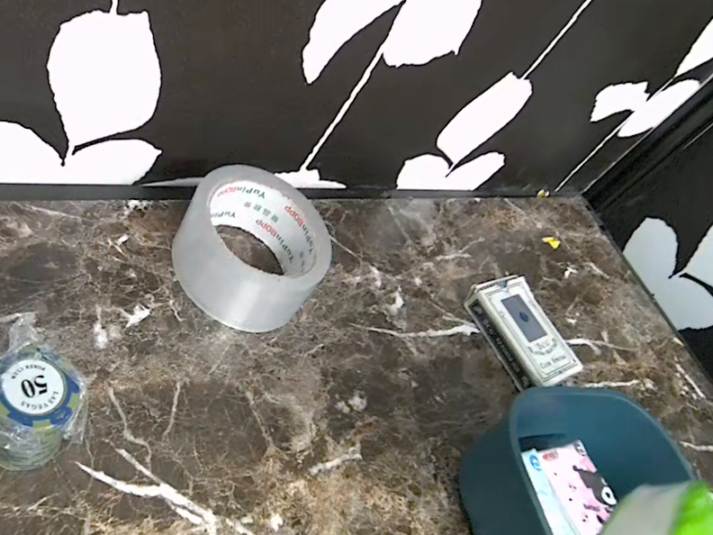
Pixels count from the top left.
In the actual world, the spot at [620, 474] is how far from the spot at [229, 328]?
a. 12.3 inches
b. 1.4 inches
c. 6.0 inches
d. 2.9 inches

a

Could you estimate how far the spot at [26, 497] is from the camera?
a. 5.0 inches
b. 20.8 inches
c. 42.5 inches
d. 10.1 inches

d

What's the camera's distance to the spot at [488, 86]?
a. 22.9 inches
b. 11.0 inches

a

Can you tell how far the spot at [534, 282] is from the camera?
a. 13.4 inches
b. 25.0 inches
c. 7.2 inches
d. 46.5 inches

b

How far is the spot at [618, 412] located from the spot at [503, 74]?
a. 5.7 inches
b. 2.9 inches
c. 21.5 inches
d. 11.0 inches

d

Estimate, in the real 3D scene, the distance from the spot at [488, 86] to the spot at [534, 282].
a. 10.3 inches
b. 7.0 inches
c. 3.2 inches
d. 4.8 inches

b

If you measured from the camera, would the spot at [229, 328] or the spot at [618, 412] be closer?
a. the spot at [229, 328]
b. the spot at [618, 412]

a

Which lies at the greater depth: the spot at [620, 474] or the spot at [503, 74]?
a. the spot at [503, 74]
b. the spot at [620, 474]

a

